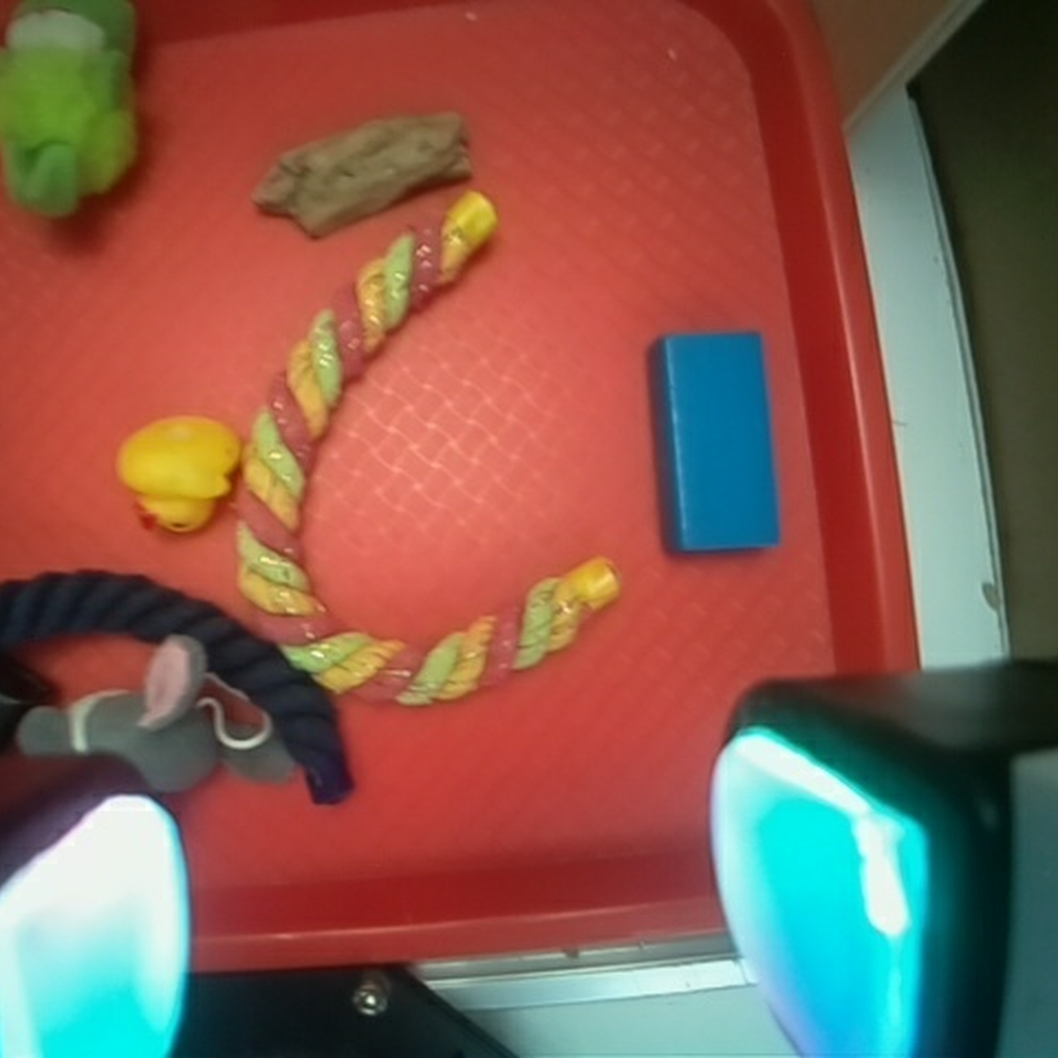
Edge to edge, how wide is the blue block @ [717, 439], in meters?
0.033 m
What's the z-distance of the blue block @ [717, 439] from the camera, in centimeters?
20.8 cm
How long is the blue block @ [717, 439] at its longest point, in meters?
0.064 m
